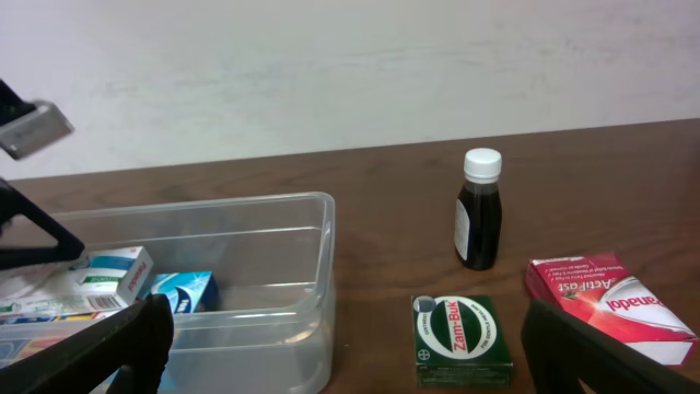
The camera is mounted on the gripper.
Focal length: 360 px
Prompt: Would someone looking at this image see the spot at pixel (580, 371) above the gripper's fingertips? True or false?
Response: False.

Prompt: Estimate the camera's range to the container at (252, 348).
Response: It's roughly 204 mm from the lens.

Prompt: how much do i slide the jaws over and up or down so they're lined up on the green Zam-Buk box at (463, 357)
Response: Move the gripper 77 mm to the right and 126 mm down.

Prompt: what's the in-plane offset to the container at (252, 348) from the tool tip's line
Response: That's 55 mm to the left and 94 mm down.

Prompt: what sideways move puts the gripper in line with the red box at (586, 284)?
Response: It comes to 181 mm to the right.

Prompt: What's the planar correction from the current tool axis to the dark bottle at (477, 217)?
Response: Aligning the claw with the dark bottle at (477, 217) in the gripper's own frame takes 113 mm to the right and 74 mm down.

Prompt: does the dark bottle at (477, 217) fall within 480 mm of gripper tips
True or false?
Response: True.

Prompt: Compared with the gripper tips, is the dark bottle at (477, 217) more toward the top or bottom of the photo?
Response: The dark bottle at (477, 217) is closer to the top edge than the gripper tips.

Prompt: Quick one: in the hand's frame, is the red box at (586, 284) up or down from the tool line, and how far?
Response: The gripper's vertical error to the red box at (586, 284), expressed in its own frame, is 100 mm down.

